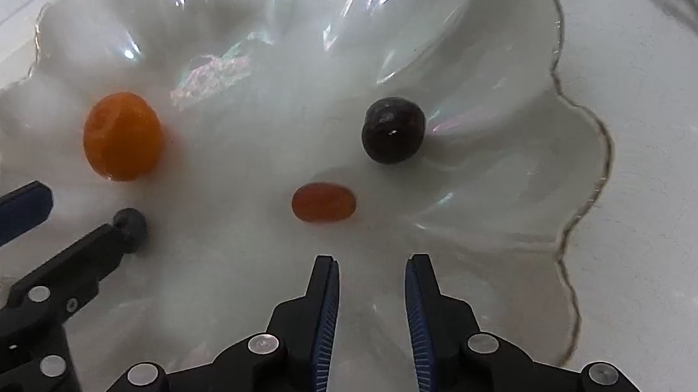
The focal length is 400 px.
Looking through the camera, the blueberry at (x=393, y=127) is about 0.168 m away.
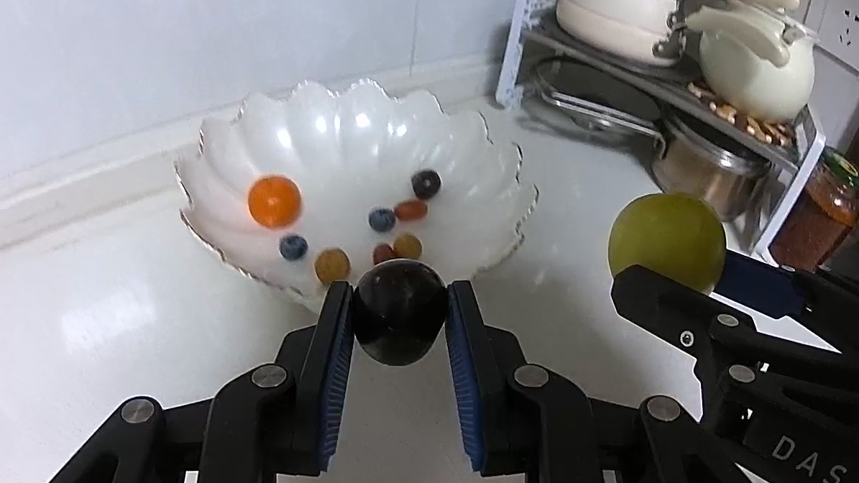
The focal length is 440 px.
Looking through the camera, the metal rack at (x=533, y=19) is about 0.527 m away.
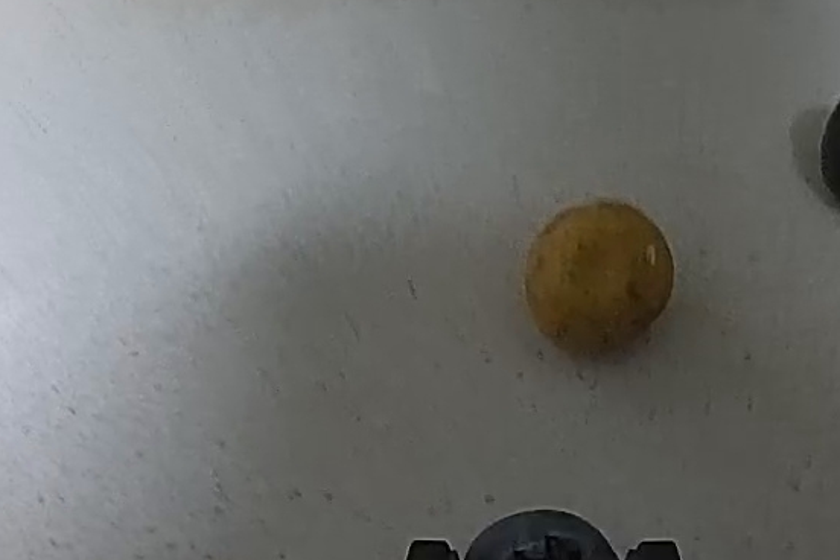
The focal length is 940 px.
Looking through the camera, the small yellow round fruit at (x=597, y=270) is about 0.161 m away.
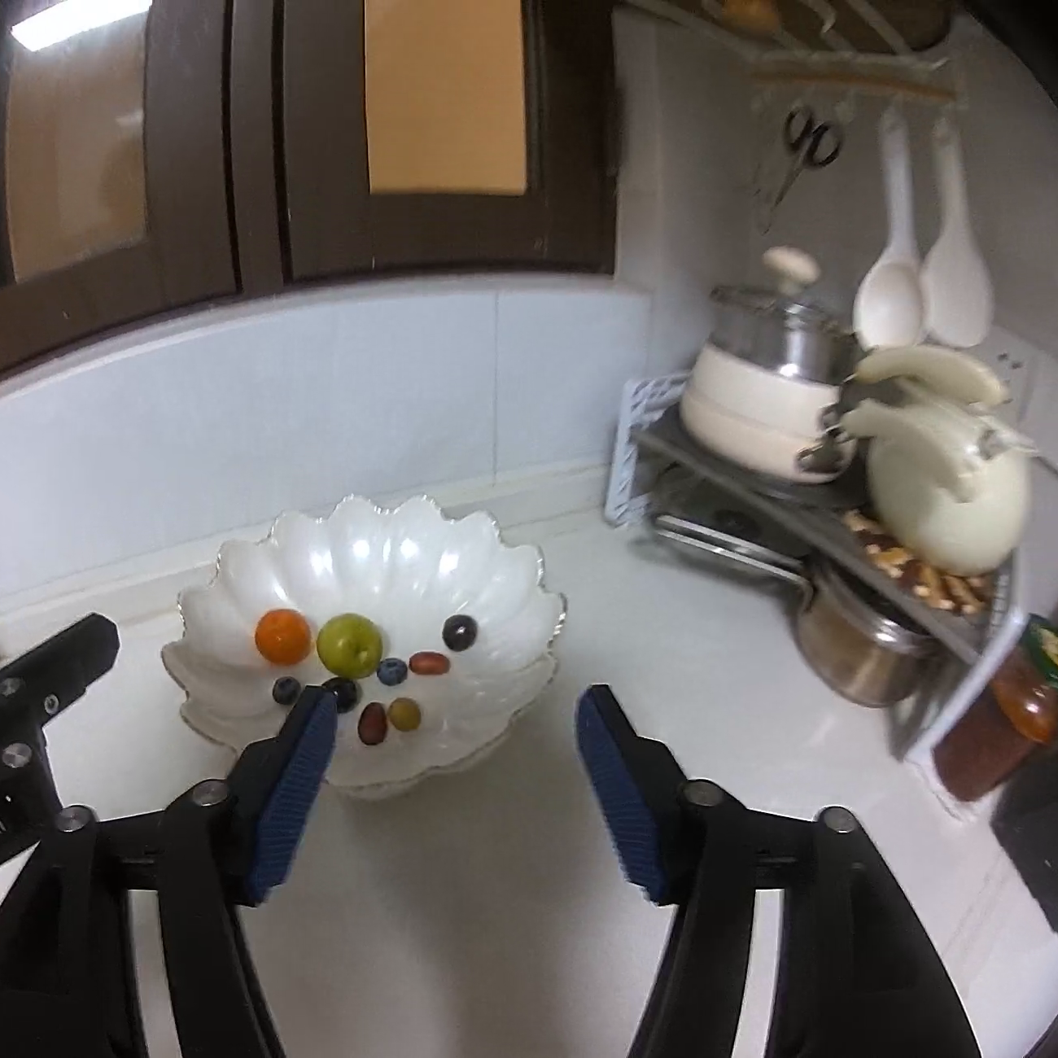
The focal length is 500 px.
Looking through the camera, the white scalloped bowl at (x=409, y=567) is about 0.446 m away.
